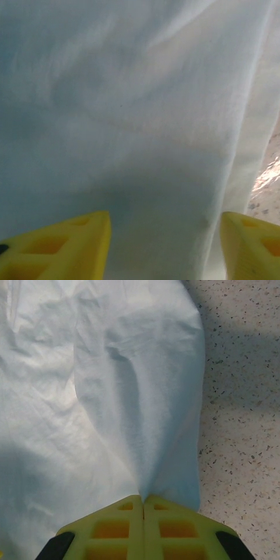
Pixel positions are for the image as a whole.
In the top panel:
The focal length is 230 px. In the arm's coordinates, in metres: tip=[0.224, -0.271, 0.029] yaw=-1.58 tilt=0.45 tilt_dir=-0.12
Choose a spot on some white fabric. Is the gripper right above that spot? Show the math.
White fabric: pixel (121, 116)
Going straight down, the gripper lands at: (163, 211)
Offset right in the image ≈ -0.019 m
Offset up in the image ≈ 0.045 m
Image right, in the arm's axes = (cos(yaw), sin(yaw)) = (cos(-1.58), sin(-1.58)) = (-0.009, -1.000)
Image up, in the arm's axes = (-sin(yaw), cos(yaw)) = (1.000, -0.009)
Move = offset right * image right + offset up * image up = -0.019 * (-0.009, -1.000) + 0.045 * (1.000, -0.009) = (0.045, 0.019) m
Target = tip + move = (0.224, -0.271) + (0.045, 0.019) = (0.269, -0.252) m
Length of the move = sqrt(0.045^2 + 0.019^2) = 0.049 m
Lined up (within 0.02 m)? 0.049 >= 0.02, so no
